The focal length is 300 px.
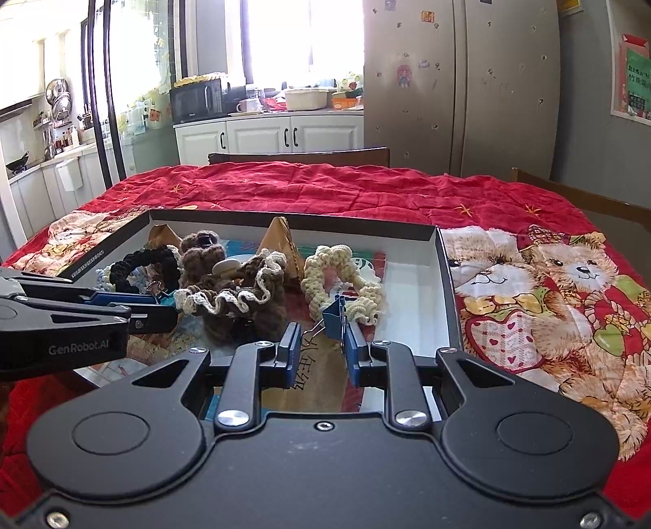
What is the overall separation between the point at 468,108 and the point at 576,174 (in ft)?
1.868

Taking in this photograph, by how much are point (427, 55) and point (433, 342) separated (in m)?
1.265

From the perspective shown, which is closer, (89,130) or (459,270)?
(459,270)

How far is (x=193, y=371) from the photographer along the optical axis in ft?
0.235

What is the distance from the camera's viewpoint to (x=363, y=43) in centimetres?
104.4

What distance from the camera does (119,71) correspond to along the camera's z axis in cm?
137.3

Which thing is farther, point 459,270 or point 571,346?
point 459,270

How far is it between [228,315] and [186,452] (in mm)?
134

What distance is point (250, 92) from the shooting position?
1.878 m

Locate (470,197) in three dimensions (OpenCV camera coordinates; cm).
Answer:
(21.9, -8.8, 41.0)

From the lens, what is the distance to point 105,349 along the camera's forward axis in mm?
104

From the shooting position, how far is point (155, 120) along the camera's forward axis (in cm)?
177.9

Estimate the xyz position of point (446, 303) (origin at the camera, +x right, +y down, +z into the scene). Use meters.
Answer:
(0.077, 0.030, 0.179)

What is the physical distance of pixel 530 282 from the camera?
0.232 metres

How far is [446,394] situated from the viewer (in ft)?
0.239

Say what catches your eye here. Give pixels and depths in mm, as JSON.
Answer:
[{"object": "dark blue binder clip", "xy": [336, 319], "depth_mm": 146}, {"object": "cream scrunchie", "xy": [346, 276], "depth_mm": 220}, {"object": "black shallow box", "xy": [443, 285], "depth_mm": 199}]

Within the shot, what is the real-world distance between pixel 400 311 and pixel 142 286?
20.9cm

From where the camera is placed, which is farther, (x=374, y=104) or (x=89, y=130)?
(x=89, y=130)
